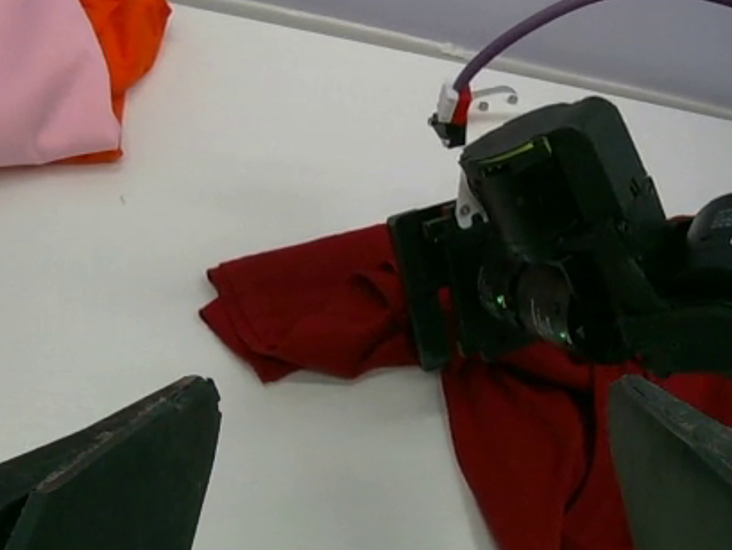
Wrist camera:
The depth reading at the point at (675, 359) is 0.282m.
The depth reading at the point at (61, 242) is 0.484m.
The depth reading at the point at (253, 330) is 0.474m.
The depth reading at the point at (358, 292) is 0.510m.
